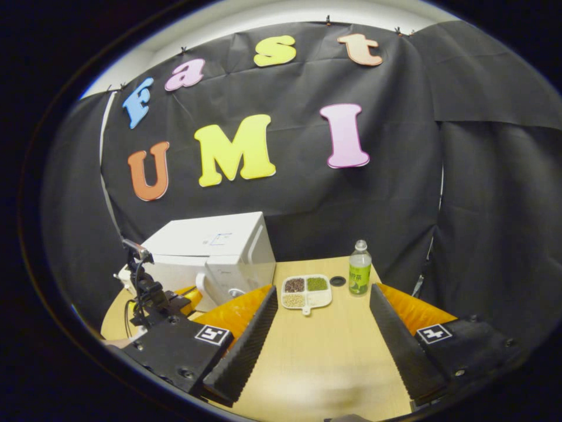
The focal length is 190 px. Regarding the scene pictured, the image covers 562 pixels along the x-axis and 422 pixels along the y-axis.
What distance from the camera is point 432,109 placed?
1.633 feet

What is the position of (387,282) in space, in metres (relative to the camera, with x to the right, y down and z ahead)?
(0.574, 0.455, 0.844)

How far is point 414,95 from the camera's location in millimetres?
505

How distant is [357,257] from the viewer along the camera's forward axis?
0.44 metres

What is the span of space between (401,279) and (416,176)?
0.66 metres

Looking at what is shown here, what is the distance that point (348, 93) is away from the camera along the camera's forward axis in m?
0.59

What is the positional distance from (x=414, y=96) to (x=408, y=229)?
0.72 metres

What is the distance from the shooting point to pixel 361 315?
411mm

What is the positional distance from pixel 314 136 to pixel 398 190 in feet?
1.44

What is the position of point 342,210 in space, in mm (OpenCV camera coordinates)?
(259, -5, 754)

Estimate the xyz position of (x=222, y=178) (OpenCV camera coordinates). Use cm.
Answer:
(-26.2, -16.1, 79.2)

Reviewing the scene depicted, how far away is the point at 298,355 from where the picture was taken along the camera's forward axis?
1.068 ft

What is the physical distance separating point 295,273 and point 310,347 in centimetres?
35.1

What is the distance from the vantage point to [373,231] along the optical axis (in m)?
0.76

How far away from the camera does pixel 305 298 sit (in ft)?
1.70

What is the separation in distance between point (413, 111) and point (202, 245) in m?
0.97

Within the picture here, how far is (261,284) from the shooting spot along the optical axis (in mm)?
510

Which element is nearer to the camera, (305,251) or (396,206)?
(396,206)

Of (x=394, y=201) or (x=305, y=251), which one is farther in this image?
(x=305, y=251)

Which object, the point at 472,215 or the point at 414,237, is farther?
the point at 414,237

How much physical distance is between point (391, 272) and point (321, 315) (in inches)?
23.79
